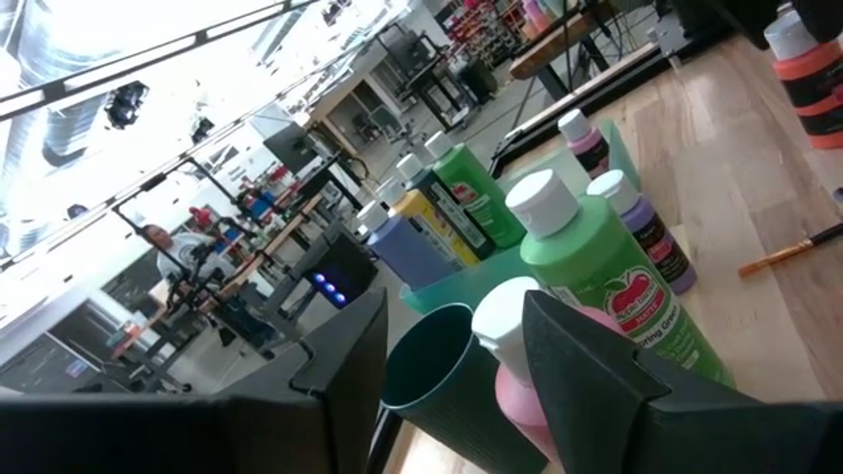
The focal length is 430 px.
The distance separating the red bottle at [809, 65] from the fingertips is 33 cm.
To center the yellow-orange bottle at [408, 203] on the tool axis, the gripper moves 3 cm to the left and 7 cm down.
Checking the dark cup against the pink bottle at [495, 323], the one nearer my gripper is the pink bottle.
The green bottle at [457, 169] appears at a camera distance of 50 cm.
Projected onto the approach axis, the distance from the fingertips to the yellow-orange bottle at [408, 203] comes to 37 cm.
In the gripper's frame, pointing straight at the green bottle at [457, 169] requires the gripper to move down.
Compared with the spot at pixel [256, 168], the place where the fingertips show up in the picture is lower.
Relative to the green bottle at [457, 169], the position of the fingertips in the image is lower.
